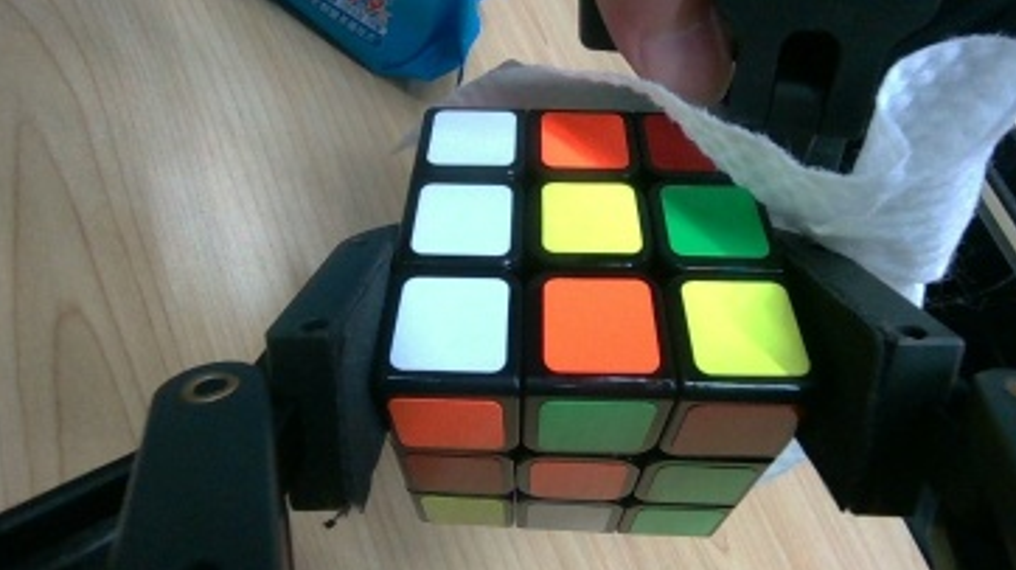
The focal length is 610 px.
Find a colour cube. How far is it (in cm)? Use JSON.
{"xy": [585, 315], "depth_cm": 8.5}
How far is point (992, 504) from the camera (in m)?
0.056
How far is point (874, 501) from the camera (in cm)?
7.3
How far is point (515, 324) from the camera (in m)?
0.083
